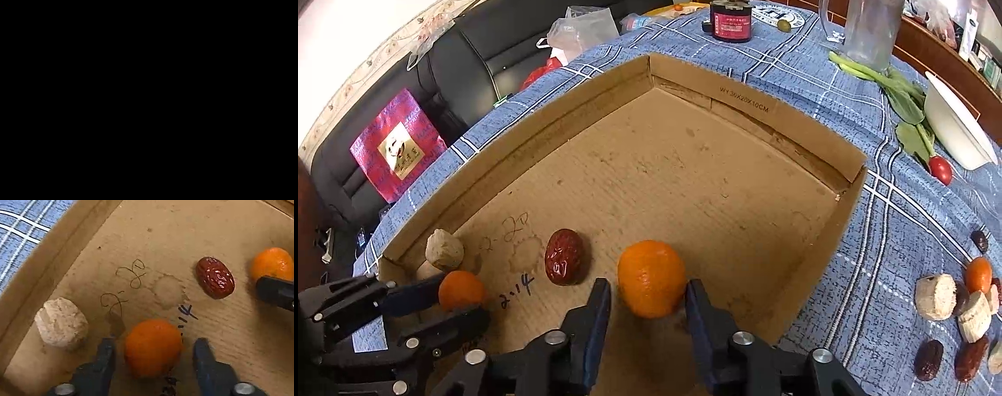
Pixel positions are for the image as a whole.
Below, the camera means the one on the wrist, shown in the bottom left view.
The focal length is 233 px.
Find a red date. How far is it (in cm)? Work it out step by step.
Pixel: (215, 277)
Opposite edges: (201, 259), (228, 296)
Span in pixels = √((228 − 201)² + (296 − 259)²) = 46 px
Physical span ≈ 3.2 cm
Depth = focal length × physical span ÷ span in pixels = 233 × 3.2 ÷ 46 = 16.2 cm
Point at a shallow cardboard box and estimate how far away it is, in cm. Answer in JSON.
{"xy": [95, 205], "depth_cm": 17.0}
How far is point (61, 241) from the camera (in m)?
0.142
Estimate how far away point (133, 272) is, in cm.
16.6
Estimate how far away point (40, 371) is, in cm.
11.9
